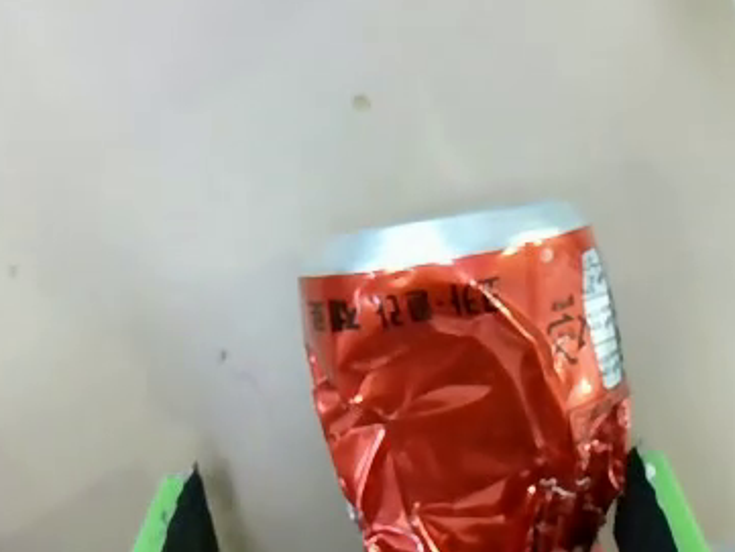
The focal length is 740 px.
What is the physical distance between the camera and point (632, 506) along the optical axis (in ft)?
0.396

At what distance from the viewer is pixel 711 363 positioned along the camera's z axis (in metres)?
0.157

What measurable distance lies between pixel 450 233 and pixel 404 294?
0.038ft

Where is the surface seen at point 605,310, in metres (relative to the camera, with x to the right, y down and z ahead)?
(0.040, 0.006, 0.121)

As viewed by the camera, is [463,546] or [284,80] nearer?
[463,546]

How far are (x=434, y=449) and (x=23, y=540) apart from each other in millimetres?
105

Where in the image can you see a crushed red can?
[467,434]

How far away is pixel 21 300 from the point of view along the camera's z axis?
153 millimetres

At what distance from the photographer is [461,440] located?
0.113 m

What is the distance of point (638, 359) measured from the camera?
15.6cm

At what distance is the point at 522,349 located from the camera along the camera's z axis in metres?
0.110

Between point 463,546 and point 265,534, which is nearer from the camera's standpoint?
point 463,546

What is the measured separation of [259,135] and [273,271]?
1.13 inches

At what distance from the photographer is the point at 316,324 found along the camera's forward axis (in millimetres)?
123

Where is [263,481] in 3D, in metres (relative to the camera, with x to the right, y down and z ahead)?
(-0.022, 0.044, 0.155)

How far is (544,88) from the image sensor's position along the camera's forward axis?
155mm

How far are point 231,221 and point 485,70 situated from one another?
6.3cm
